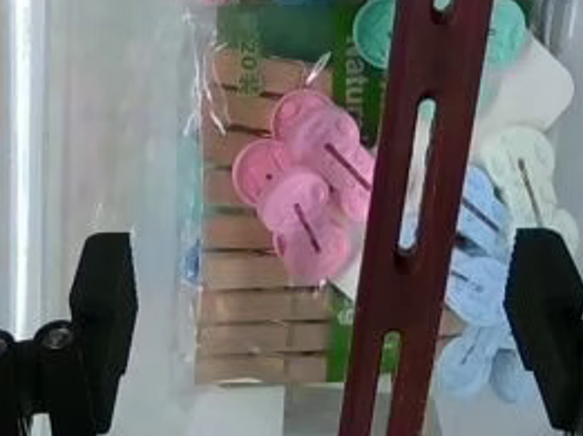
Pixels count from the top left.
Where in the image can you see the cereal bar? I don't see the cereal bar anywhere in the frame.
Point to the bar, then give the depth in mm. (434,79), 175 millimetres
